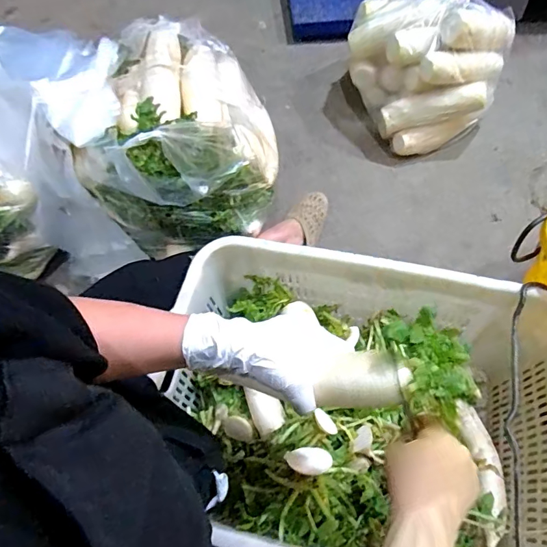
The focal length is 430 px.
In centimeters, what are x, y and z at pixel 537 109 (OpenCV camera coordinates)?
(76.0, -46.6, 117.0)

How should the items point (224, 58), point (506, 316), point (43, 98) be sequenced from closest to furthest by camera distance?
1. point (506, 316)
2. point (43, 98)
3. point (224, 58)

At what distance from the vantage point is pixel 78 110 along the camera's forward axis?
809 millimetres

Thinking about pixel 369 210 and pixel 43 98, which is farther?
pixel 369 210

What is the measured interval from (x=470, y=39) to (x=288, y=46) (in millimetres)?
613

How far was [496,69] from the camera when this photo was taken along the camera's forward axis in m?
1.003

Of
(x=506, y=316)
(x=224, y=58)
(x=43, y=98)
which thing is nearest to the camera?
(x=506, y=316)

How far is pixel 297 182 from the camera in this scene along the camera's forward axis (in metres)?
1.089

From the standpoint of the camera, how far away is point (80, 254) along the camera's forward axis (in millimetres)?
940

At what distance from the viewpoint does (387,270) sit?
664 millimetres

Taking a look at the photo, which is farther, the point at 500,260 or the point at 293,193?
the point at 293,193

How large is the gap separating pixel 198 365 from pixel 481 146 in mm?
1017

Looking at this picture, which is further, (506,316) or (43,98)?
(43,98)

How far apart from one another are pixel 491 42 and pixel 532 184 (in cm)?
35.1

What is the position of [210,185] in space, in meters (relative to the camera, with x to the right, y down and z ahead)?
(-0.099, -0.145, 0.750)

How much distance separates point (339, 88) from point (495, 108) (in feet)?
1.461

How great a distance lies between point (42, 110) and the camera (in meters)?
0.800

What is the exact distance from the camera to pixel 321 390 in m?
0.417

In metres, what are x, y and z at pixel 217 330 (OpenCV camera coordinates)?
(-0.050, 0.056, 0.415)

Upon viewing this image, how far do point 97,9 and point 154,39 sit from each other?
886 mm

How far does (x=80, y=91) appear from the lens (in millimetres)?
815

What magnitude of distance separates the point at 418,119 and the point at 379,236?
0.301m

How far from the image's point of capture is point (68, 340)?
307 millimetres
